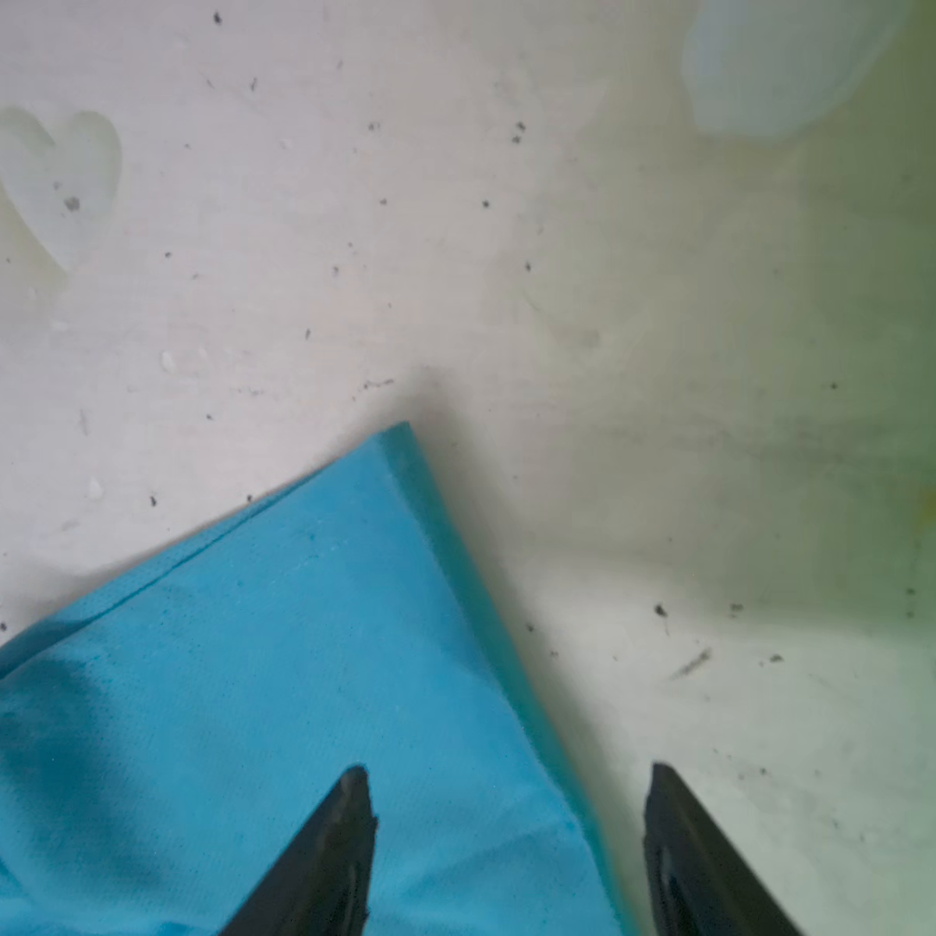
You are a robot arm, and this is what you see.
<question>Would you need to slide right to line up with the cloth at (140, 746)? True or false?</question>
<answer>False.</answer>
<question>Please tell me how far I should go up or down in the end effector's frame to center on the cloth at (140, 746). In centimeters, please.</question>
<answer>2.9 cm down.</answer>
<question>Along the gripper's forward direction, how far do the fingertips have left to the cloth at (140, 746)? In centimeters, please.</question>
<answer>About 3.4 cm.</answer>
